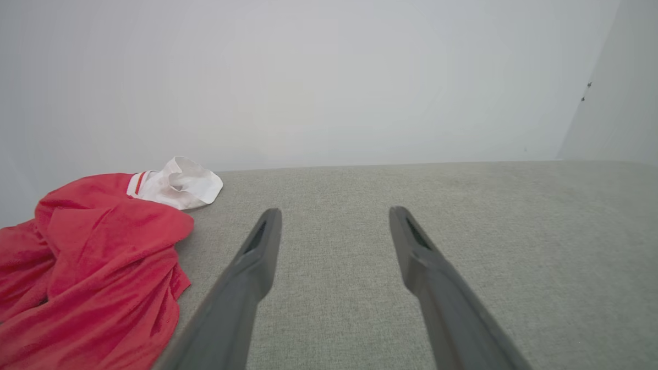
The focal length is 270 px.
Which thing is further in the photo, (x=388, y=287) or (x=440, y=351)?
(x=388, y=287)

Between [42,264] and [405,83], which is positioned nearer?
[42,264]

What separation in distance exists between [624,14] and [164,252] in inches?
41.98

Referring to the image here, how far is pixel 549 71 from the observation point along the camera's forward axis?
609 millimetres

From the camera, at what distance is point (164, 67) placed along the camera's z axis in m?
0.550

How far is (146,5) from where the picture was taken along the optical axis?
0.482 m

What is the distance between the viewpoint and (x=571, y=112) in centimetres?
66.6

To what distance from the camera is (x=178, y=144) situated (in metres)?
0.643

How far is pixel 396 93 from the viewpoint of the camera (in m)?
0.612

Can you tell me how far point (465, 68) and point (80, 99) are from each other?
83.3cm

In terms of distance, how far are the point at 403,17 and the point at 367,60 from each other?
0.104 metres

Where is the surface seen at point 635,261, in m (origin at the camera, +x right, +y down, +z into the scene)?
(0.319, 0.080, 0.265)

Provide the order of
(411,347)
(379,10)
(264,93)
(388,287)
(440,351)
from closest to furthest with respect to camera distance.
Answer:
(440,351), (411,347), (388,287), (379,10), (264,93)

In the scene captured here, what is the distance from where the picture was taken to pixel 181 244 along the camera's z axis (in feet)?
1.015

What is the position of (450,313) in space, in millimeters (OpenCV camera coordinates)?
(29, 30, 65)

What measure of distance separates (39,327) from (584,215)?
0.552 m

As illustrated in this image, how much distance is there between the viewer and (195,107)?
601 mm

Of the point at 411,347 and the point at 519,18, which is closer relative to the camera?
the point at 411,347

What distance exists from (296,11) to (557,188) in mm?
530

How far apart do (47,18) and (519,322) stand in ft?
2.770

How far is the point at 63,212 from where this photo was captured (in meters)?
0.245

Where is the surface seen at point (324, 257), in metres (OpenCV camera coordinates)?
(-0.005, 0.073, 0.281)

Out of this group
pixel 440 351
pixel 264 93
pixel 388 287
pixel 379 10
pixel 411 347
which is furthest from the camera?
pixel 264 93
